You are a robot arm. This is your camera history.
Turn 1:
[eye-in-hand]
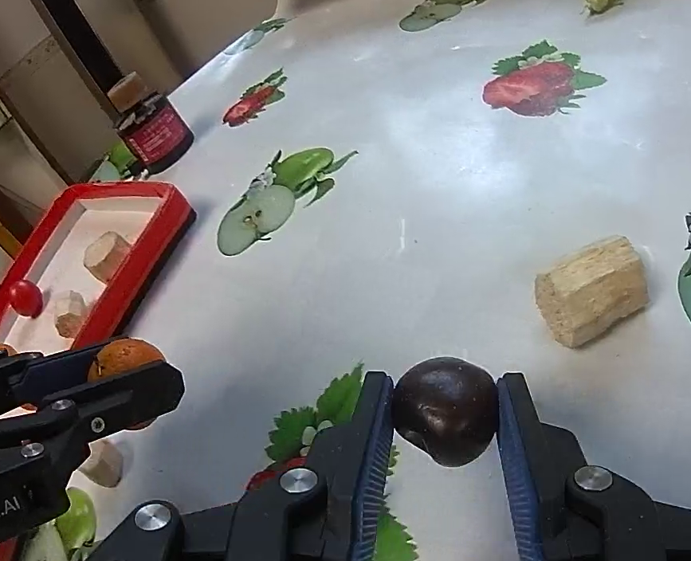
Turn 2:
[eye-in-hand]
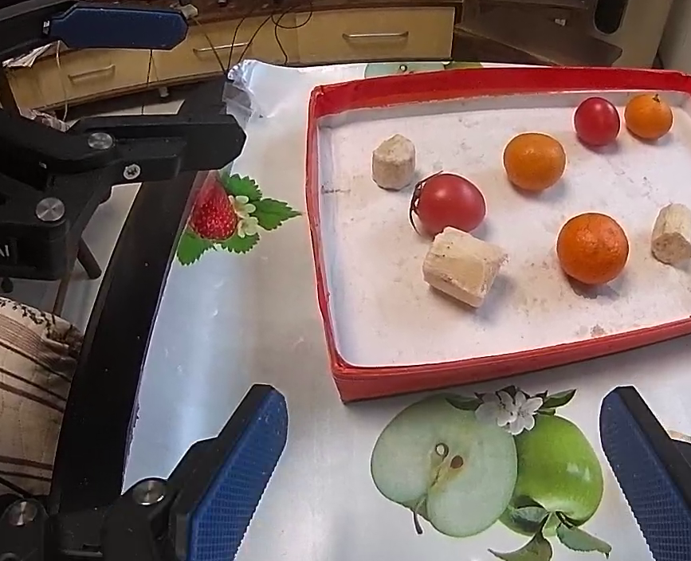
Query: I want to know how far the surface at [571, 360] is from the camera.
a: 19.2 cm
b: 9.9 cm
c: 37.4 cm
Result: a
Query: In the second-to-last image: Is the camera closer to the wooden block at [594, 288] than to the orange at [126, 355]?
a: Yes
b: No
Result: a
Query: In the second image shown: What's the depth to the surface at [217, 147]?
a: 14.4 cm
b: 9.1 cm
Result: a
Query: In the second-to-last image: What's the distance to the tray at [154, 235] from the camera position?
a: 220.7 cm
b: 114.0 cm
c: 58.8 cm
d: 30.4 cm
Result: d
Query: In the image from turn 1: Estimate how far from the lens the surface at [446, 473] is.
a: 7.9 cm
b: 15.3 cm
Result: b
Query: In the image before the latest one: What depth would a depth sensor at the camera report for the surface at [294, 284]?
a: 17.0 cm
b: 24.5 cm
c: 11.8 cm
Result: b
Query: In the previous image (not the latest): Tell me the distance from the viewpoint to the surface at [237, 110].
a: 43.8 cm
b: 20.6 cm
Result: a
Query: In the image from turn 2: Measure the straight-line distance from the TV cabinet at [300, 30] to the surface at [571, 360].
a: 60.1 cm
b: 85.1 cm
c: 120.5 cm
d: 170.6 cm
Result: d
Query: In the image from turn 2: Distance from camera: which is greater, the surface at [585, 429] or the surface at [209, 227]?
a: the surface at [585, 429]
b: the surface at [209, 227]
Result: b
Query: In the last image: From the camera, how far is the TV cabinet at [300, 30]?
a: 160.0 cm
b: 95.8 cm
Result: a
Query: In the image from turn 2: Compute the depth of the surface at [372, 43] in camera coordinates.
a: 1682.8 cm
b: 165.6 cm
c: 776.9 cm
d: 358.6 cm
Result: b
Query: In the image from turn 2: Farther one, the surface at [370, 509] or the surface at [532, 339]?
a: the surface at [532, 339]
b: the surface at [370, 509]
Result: a
